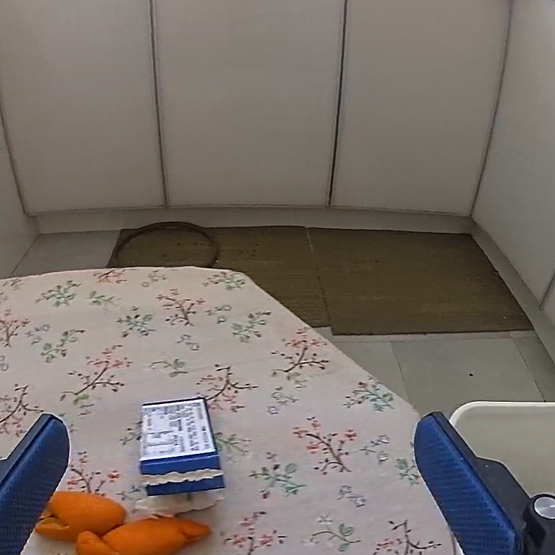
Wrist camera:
camera to the floral tablecloth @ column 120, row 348 distance pls
Answer in centimetres. Roughly 41.7 centimeters
camera to the blue-and-white box distance pls
Answer in centimetres. Roughly 31.0 centimeters
What gripper opening do I need for the blue-and-white box, in centimetres? Roughly 5.7 centimeters
